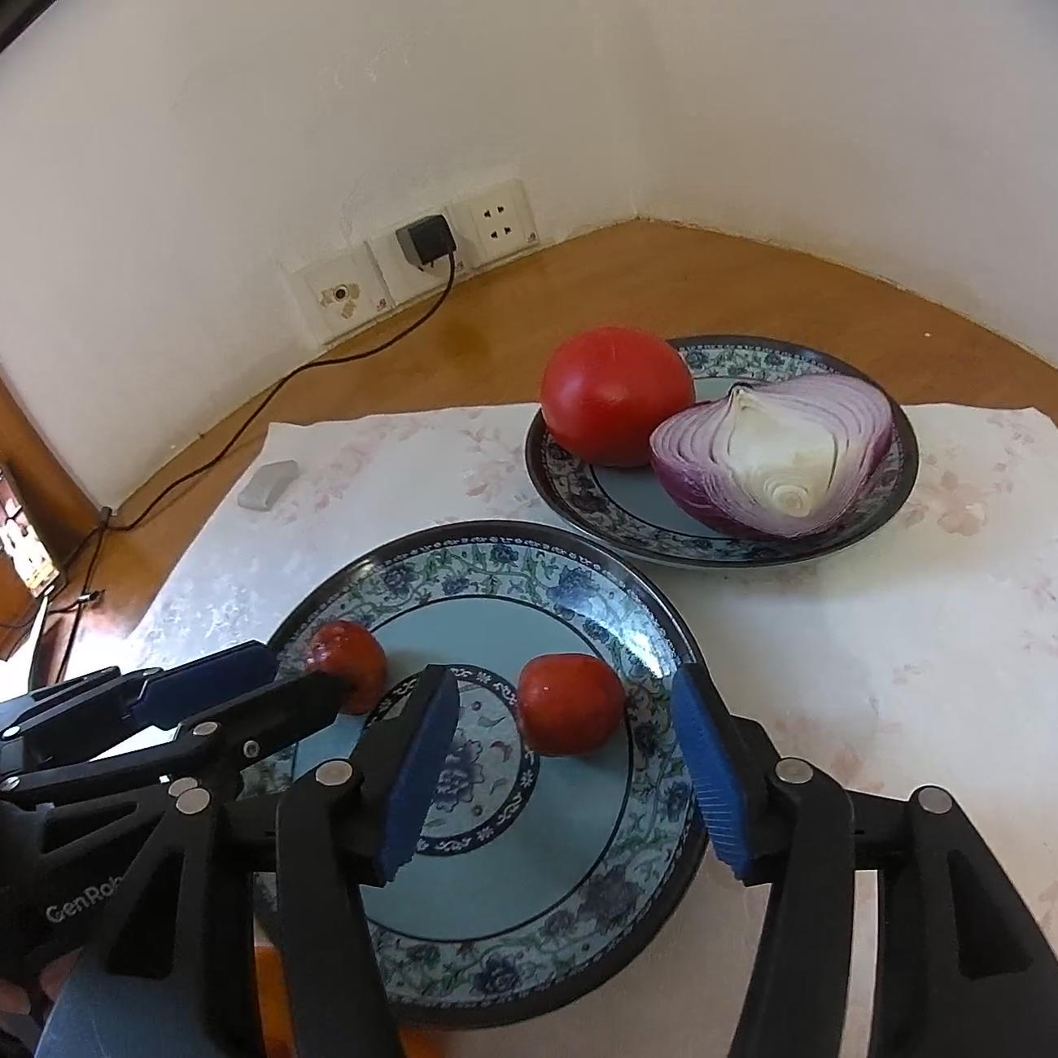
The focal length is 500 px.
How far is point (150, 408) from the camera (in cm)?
37.5
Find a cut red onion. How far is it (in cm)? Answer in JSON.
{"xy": [780, 456], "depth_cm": 13.3}
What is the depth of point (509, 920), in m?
0.110
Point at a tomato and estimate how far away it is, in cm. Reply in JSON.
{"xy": [614, 383], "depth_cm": 18.7}
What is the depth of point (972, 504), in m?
0.162
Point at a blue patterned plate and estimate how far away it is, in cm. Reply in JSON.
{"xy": [622, 509], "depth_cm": 19.7}
